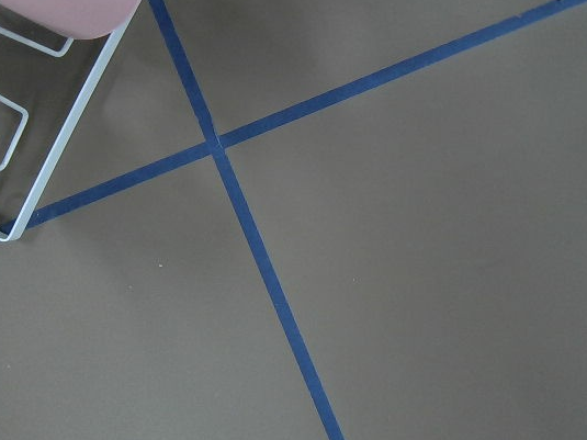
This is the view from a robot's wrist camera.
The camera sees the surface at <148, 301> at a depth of 35.7 centimeters.
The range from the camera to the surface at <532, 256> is 36.2 centimeters.
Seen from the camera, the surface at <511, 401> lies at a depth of 36.5 centimeters.
